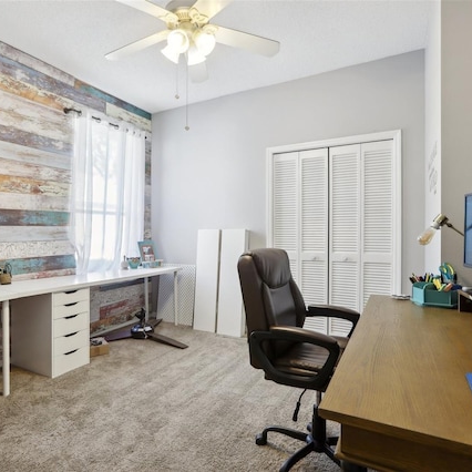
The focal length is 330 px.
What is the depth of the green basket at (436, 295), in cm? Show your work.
Edges: (411, 293), (457, 296)
Actual size ≈ 24.7 cm
Apparent size = √((457 − 411)² + (296 − 293)²) = 46 px
Depth = focal length × actual size ÷ apparent size = 330 × 24.7 ÷ 46 = 177.2 cm
